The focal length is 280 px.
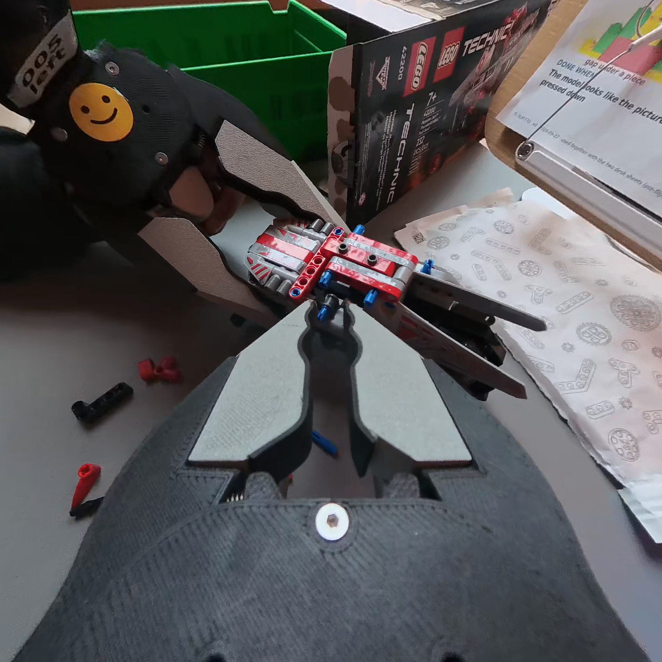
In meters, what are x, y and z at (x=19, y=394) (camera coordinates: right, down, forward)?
(-0.212, 0.043, 0.189)

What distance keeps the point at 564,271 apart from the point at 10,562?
41.3cm

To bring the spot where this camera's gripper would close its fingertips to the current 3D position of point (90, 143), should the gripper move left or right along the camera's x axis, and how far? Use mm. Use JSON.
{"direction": "left", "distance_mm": 116}

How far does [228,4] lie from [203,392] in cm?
50.4

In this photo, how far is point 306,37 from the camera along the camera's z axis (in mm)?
362

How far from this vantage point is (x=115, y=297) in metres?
0.234

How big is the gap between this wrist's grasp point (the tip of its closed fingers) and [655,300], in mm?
250

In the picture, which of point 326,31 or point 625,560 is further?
point 326,31

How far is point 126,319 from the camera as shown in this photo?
0.223 metres

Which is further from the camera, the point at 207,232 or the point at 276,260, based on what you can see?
the point at 207,232

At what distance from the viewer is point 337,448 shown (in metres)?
0.176

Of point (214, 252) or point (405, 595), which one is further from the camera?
point (214, 252)

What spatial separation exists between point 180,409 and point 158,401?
0.140 m

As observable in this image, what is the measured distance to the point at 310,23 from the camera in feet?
1.135

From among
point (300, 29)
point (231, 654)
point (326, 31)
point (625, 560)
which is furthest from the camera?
point (300, 29)

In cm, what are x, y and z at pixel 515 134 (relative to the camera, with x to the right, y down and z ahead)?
(16.7, -17.7, 25.1)

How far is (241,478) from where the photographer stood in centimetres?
6.2

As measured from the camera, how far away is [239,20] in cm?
35.7

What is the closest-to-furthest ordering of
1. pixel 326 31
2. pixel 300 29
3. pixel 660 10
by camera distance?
pixel 660 10 → pixel 326 31 → pixel 300 29

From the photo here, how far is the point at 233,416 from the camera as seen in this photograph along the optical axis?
0.243 feet

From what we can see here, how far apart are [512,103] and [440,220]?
10.7 centimetres

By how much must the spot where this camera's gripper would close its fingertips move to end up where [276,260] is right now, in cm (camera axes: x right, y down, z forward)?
(-3.1, -2.6, 0.7)

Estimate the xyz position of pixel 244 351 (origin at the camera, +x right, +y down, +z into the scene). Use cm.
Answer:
(-3.0, 0.7, 9.8)

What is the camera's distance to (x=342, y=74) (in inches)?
7.15

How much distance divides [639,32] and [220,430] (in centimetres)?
35.4

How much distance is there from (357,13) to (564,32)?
172 mm

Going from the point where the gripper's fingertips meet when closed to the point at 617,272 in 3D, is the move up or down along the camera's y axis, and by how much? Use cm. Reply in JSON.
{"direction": "up", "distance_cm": 3.4}
